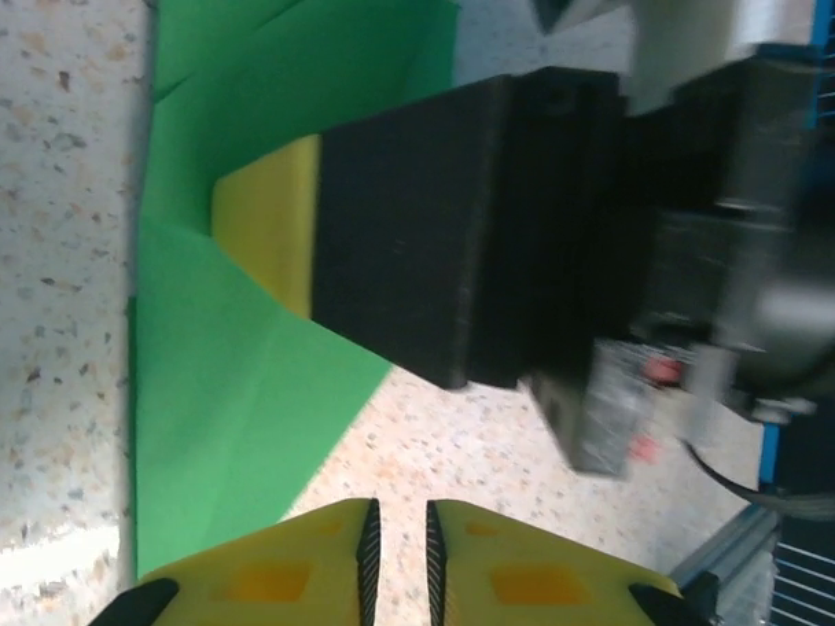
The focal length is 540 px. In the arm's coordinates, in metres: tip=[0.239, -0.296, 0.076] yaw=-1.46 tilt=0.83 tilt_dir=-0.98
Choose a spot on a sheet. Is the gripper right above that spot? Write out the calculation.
Sheet: at (231, 413)
Spot straight below the gripper: (233, 438)
Error right in the picture ≈ 0.000 m
Error up in the picture ≈ 0.007 m
Picture right, in the arm's axes = (cos(yaw), sin(yaw)) = (cos(-1.46), sin(-1.46)) = (0.111, -0.994)
Picture up, in the arm's axes = (-sin(yaw), cos(yaw)) = (0.994, 0.111)
Move = error right · picture right + error up · picture up = 0.000 · (0.111, -0.994) + 0.007 · (0.994, 0.111) = (0.007, 0.001) m
New position = tip + move = (0.239, -0.296) + (0.007, 0.001) = (0.246, -0.295) m
Distance to move = √(0.007² + 0.001²) = 0.007 m
Lined up (within 0.02 m)? 0.007 < 0.02, so yes
